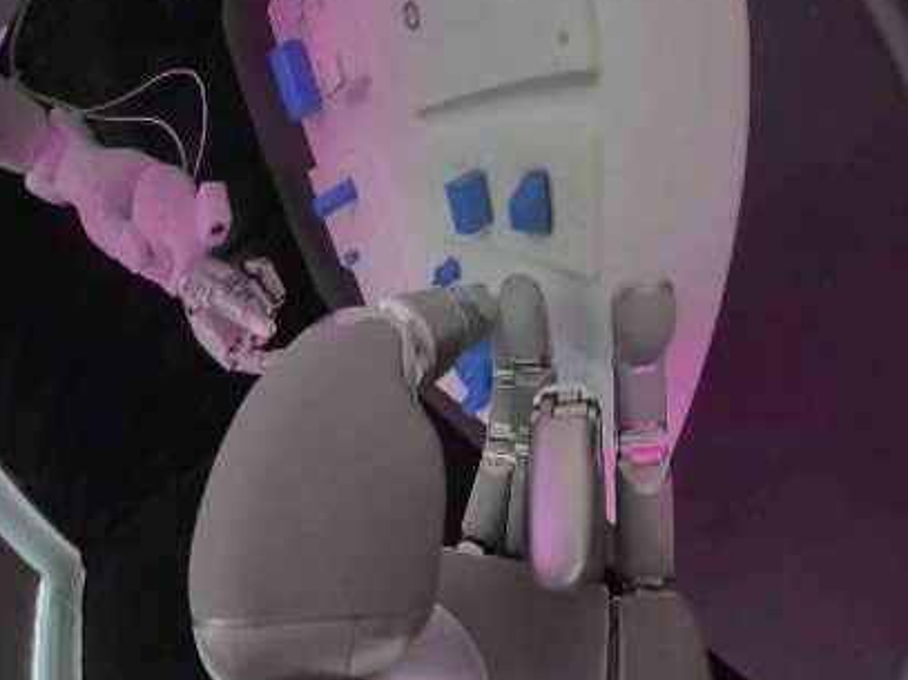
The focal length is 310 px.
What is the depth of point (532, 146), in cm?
11.2
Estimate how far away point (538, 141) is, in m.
0.109
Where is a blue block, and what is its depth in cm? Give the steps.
Position in the image: (532, 204)
Edges: (530, 172), (530, 232)
Size in the image = 232 − 172 = 60 px
Physical size ≈ 2.1 cm
Distance = focal length × physical size / size in the image = 310 × 2.1 / 60 = 10.8 cm
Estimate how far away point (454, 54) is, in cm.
11.0
